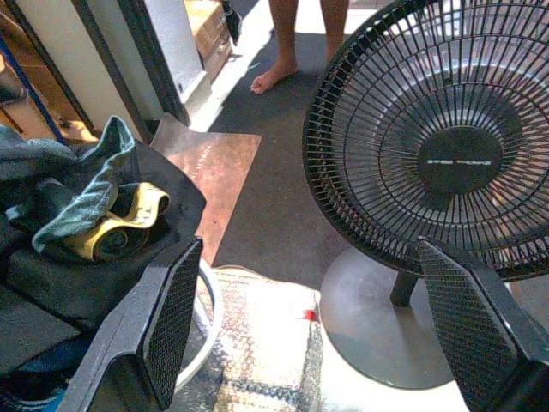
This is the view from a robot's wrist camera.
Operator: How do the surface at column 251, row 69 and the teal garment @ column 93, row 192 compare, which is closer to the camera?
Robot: The teal garment @ column 93, row 192 is nearer the lens.
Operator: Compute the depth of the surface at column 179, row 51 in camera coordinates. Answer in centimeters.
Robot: 108.8 cm.
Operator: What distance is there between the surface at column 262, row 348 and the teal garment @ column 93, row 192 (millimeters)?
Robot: Just about 344 mm.
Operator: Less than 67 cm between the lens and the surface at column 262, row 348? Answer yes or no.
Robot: yes
